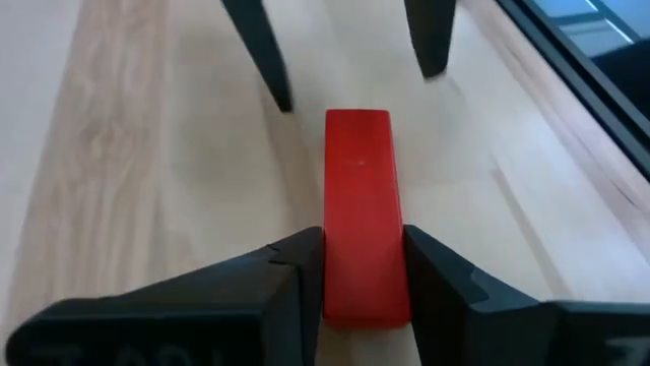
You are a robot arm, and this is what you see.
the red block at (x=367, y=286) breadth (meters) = 0.024
